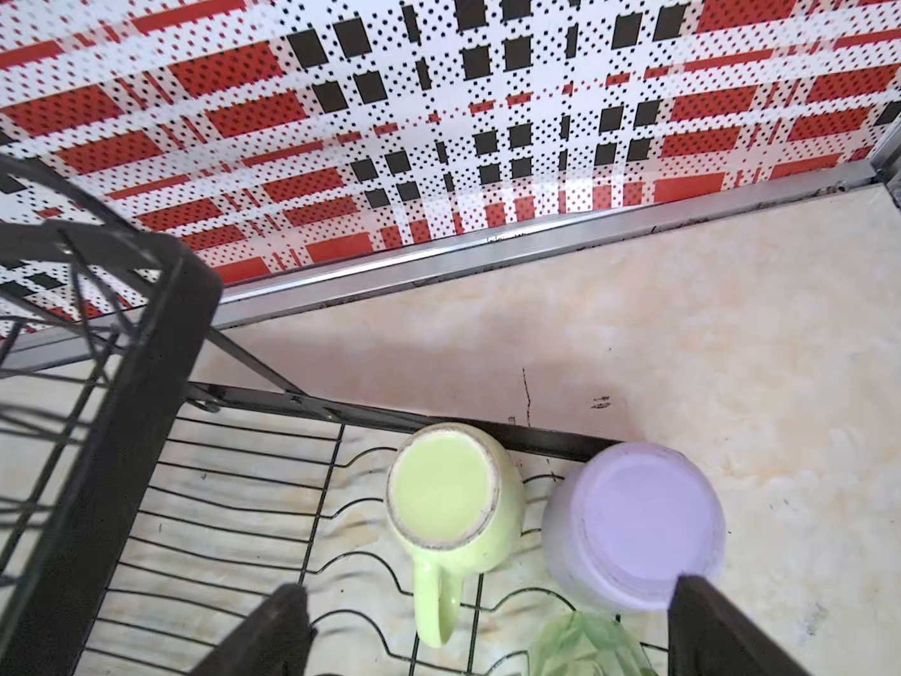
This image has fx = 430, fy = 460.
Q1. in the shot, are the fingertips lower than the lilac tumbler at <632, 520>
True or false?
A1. true

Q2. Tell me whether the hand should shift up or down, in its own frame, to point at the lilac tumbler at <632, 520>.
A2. down

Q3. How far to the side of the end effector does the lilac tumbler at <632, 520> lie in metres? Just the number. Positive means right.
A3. +0.060

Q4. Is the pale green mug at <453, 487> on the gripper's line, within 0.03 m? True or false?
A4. false

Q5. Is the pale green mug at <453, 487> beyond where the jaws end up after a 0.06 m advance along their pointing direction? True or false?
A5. true

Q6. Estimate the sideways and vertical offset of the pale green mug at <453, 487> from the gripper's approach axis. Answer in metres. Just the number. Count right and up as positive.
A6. (-0.019, -0.057)

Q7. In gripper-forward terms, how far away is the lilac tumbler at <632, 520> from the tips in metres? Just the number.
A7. 0.073

